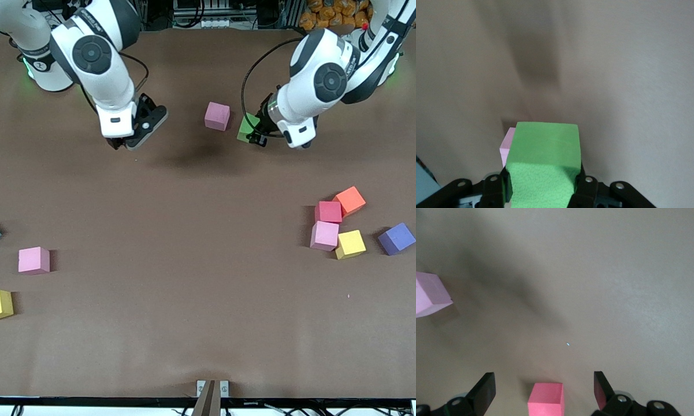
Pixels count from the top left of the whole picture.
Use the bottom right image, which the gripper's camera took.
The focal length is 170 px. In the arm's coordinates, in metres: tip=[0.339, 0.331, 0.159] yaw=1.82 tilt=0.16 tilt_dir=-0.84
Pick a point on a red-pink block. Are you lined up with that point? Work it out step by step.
Red-pink block: pixel (545, 398)
Spot straight below the gripper: (561, 328)
Gap right in the picture ≈ -0.025 m
Gap up in the picture ≈ -0.117 m
Picture right, in the arm's axes = (cos(yaw), sin(yaw)) = (cos(1.82), sin(1.82)) = (-0.247, 0.969)
Picture up, in the arm's axes = (-sin(yaw), cos(yaw)) = (-0.969, -0.247)
Move = gap right × picture right + gap up × picture up = -0.025 × (-0.247, 0.969) + (-0.117) × (-0.969, -0.247) = (0.120, 0.005) m
Target = tip + move = (0.339, 0.331) + (0.120, 0.005) = (0.459, 0.336) m
Length of the move = √(0.120² + 0.005²) = 0.120 m
Lined up (within 0.02 m)? 0.120 ≥ 0.02, so no
